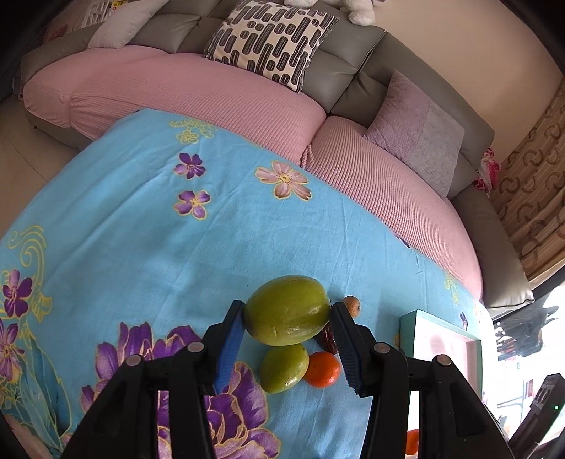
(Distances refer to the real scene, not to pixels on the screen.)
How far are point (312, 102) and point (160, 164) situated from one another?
654 mm

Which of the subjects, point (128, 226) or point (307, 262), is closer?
point (128, 226)

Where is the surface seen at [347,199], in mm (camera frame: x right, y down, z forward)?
(110, -52, 355)

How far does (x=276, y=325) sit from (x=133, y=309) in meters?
0.132

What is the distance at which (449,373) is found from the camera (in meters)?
0.046

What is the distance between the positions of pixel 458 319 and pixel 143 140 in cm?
66.1

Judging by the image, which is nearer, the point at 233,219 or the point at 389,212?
the point at 233,219

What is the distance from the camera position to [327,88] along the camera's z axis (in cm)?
71.5

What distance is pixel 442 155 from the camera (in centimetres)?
60.2

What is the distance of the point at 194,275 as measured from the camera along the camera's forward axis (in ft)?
0.612

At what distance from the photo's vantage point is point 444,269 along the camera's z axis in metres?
0.429

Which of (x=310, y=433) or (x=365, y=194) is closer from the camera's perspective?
(x=310, y=433)

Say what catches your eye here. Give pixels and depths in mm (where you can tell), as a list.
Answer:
- small tan fruit [352,306]
- dark date [327,339]: 190 mm
- large green fruit [288,310]: 98 mm
- smaller green fruit [284,368]: 147 mm
- small orange [322,368]: 160 mm

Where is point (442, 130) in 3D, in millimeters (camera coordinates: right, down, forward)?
(589, -386, 593)

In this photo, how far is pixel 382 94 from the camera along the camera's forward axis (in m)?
0.682

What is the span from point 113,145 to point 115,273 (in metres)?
0.189

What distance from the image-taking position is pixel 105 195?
0.180 meters

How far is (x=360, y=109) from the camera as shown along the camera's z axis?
732mm
